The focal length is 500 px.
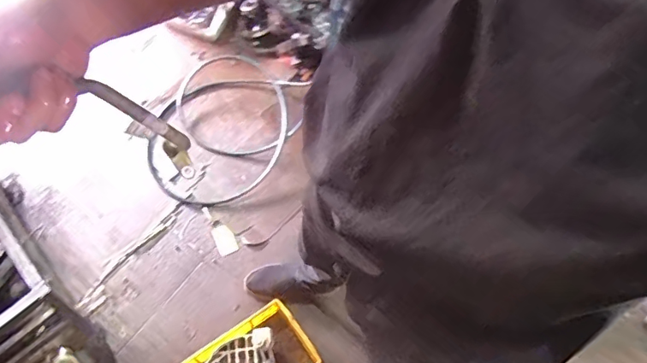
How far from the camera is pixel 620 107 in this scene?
20.0cm

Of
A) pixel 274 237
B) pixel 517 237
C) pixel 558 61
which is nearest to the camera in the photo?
pixel 558 61

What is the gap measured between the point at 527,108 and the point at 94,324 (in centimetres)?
132.5

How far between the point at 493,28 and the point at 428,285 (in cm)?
26.0

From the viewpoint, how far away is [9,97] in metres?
0.304

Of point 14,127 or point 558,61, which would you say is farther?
point 14,127

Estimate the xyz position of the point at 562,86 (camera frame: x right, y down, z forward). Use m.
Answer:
(0.097, -0.039, 0.218)

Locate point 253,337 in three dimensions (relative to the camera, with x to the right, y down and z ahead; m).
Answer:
(-0.164, 0.359, 1.126)

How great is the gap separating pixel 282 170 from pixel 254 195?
116 millimetres

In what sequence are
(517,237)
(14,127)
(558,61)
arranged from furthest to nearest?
1. (14,127)
2. (517,237)
3. (558,61)

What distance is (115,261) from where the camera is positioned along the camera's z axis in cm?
135.3

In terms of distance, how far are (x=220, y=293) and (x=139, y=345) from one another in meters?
0.248

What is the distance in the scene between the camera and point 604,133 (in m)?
0.208

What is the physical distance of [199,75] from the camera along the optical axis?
1.616 m

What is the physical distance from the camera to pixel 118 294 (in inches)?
52.07

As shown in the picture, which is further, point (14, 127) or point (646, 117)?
point (14, 127)

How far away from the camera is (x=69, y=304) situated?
4.289ft

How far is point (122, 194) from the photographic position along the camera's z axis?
1.474 meters

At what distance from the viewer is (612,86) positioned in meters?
0.200

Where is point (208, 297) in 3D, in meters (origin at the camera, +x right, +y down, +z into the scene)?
(-0.315, 0.315, 1.317)

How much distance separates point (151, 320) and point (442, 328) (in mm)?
1039

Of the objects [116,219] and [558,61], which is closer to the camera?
[558,61]

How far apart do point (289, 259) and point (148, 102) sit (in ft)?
2.365
